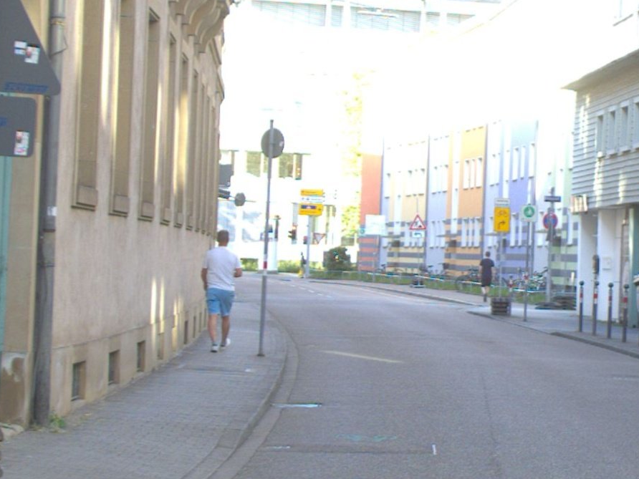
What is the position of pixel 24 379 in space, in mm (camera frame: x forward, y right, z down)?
(18866, -2264, 1071)

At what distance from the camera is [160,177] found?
1016 inches

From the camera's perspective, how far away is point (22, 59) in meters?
13.6

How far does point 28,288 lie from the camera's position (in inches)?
745

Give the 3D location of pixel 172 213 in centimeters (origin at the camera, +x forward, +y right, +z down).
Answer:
(2717, -163, -28)

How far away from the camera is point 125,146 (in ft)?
73.6

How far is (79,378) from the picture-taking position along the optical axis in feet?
64.3

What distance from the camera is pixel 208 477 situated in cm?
1657

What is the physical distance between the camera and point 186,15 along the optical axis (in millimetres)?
27983

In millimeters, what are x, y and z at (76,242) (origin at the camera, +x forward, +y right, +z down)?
(19412, -1921, 24)

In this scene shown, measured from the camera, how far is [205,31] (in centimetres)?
3170

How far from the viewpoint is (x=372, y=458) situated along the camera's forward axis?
1828cm
